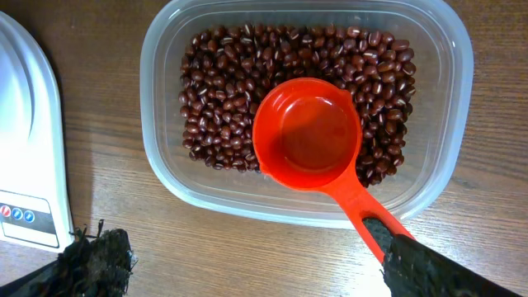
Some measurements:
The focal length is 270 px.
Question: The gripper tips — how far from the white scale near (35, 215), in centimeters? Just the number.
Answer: 26.8

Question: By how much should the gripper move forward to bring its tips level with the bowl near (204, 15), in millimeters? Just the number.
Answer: 85

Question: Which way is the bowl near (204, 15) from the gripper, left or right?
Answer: left

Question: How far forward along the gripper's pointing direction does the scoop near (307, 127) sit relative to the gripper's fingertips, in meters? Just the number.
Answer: 0.074

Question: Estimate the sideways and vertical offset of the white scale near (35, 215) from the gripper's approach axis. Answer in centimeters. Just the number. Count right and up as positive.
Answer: -21.6, -9.2

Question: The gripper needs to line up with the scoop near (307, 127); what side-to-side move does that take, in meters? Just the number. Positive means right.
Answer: 0.026

